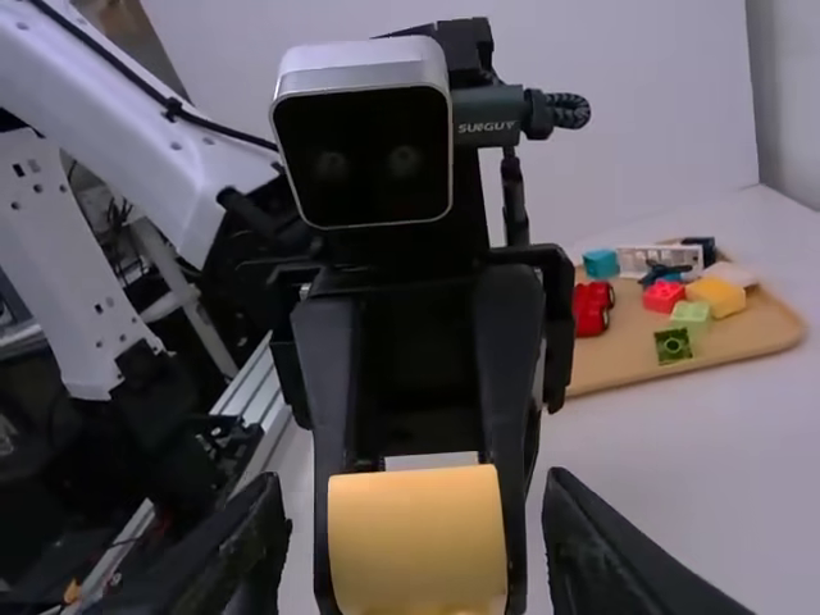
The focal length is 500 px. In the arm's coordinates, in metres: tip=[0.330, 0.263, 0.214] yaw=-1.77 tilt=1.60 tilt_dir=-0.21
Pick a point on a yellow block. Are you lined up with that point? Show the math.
Yellow block: pixel (417, 547)
Spot straight below the gripper: (415, 497)
Offset right in the picture ≈ 0.000 m
Offset up in the picture ≈ -0.009 m
Picture right, in the arm's axes = (cos(yaw), sin(yaw)) = (cos(-1.77), sin(-1.77)) = (-0.198, -0.980)
Picture up, in the arm's axes = (-sin(yaw), cos(yaw)) = (0.980, -0.198)
Move = offset right × picture right + offset up × picture up = 0.000 × (-0.198, -0.980) + (-0.009) × (0.980, -0.198) = (-0.009, 0.002) m
New position = tip + move = (0.330, 0.263) + (-0.009, 0.002) = (0.321, 0.265) m
Length of the move = √((-0.009)² + 0.002²) = 0.009 m
Lined up (within 0.02 m)? 0.009 < 0.02, so yes
